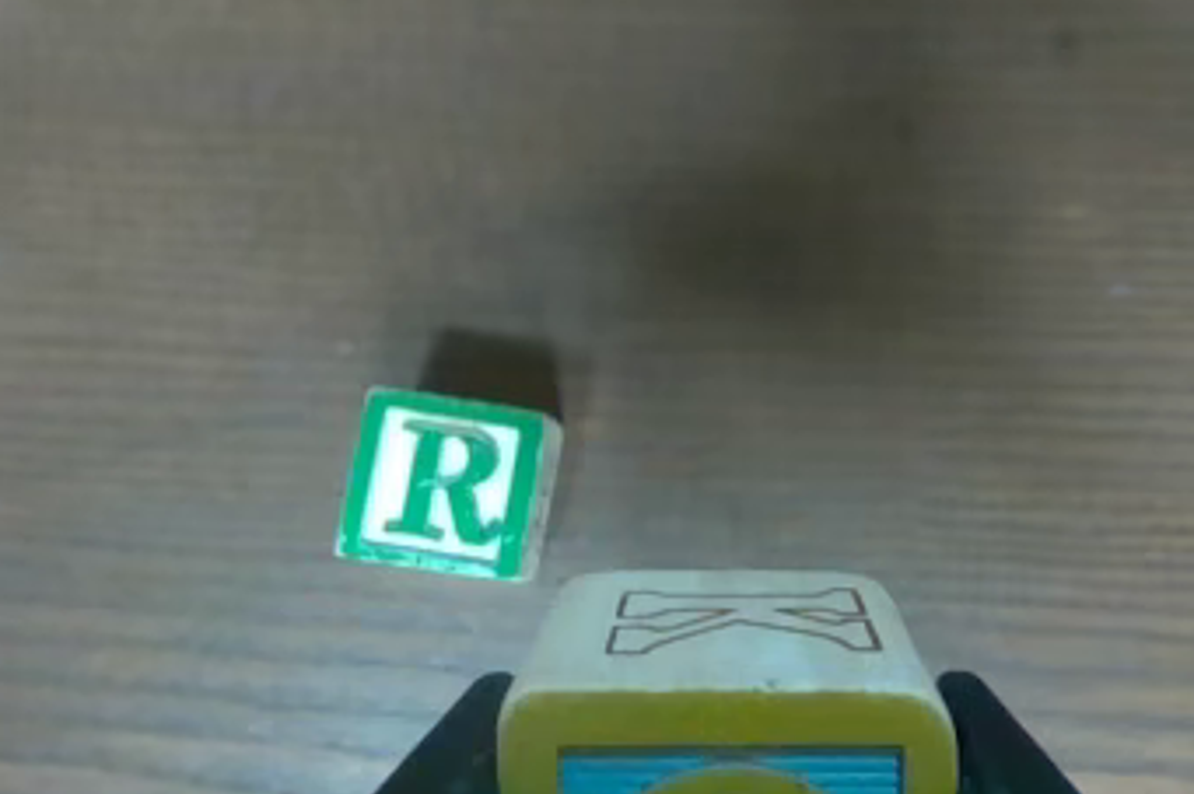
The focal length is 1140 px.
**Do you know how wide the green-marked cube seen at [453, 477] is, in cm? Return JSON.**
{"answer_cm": 3.2}

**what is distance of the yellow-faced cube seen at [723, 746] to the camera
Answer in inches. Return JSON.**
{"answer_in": 2.9}

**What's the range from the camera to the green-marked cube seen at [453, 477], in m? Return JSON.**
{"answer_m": 0.185}

